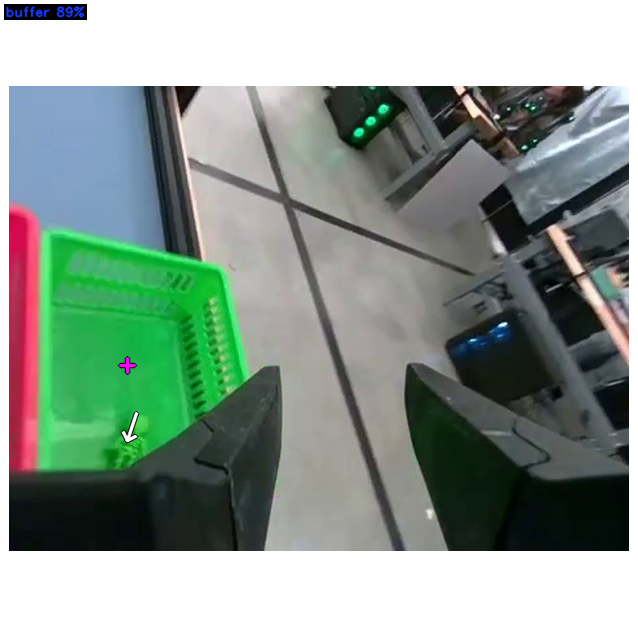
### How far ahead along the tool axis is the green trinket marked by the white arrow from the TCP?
101 millimetres

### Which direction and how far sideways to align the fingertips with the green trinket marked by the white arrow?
left by 107 millimetres

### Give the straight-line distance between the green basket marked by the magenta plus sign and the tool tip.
199 millimetres

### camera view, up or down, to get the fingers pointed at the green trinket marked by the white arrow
down

